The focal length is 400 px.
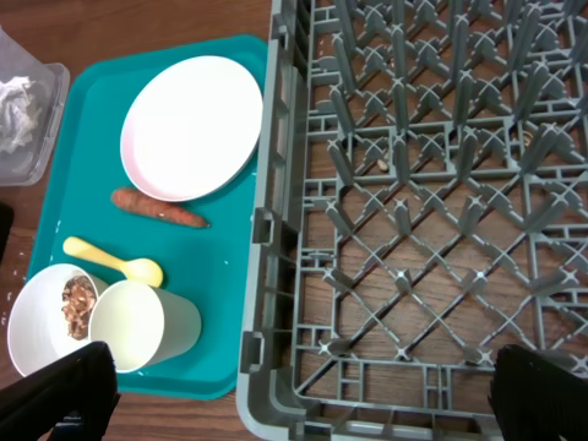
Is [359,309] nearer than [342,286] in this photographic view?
No

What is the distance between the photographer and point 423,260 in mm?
358

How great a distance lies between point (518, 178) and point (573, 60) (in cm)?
12.1

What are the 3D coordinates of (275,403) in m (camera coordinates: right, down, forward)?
(-0.014, 0.139, 0.303)

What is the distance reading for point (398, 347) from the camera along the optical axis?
1.097ft

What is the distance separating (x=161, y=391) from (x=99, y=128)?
350 mm

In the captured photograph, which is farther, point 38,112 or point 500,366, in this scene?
point 38,112

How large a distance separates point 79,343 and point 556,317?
0.466 metres

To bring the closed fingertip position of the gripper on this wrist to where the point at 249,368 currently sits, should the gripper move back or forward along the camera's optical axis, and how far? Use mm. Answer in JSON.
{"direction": "forward", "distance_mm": 197}

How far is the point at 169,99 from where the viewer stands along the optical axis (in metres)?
0.502

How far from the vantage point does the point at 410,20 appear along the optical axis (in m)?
0.422

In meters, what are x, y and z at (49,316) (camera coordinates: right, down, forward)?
(-0.274, 0.108, 0.449)

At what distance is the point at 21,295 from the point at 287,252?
297mm

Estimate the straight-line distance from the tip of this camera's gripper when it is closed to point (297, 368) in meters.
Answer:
0.281

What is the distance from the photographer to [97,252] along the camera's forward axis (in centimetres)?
46.4

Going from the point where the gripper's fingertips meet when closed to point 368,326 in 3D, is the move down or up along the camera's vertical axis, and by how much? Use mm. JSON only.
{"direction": "down", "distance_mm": 60}

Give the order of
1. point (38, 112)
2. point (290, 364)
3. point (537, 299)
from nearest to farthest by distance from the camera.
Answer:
1. point (537, 299)
2. point (290, 364)
3. point (38, 112)

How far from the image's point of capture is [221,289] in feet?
1.363

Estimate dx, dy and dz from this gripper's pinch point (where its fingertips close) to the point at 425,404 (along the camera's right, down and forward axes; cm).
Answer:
(10.4, 11.4, 22.1)

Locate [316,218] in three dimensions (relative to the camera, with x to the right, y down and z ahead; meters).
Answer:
(0.023, -0.002, 0.398)

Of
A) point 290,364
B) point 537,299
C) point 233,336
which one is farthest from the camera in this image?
point 233,336

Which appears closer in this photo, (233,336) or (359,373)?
(359,373)

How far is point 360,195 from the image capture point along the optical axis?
0.390 meters

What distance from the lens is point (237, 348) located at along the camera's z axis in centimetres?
39.4

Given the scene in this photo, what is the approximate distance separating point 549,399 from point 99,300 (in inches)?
14.14

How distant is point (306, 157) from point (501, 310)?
0.228m

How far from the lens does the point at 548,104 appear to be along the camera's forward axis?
1.148ft
